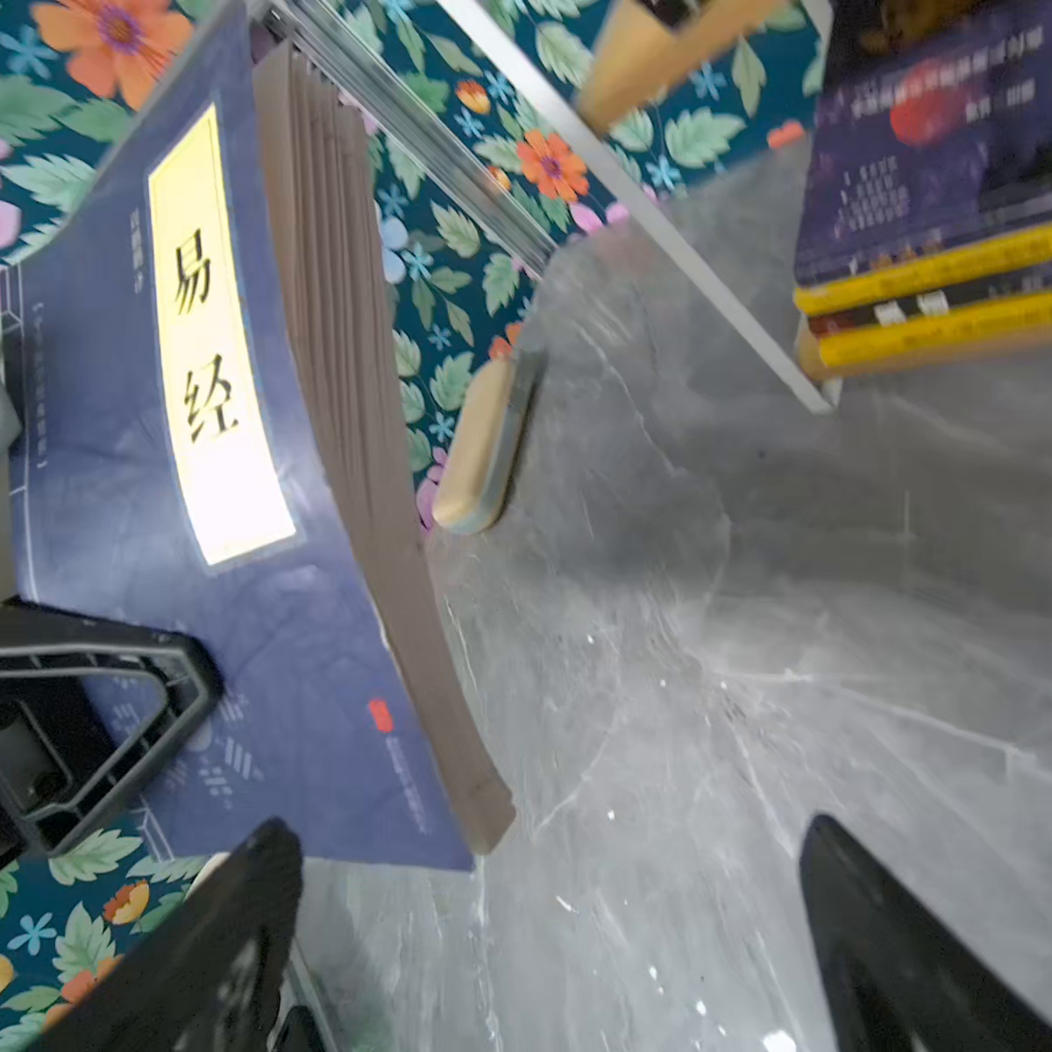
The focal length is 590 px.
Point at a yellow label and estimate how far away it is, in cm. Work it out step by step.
Pixel: (226, 465)
Opposite edges: (170, 152), (246, 553)
Apparent span = sqrt((246 - 170)^2 + (553 - 152)^2) = 408 px
Physical span ≈ 9.3 cm
Depth = focal length * physical span / apparent span = 590 * 9.3 / 408 = 13.4 cm
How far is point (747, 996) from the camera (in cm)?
24.7
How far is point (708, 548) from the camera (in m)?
0.362
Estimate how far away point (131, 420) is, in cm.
15.2
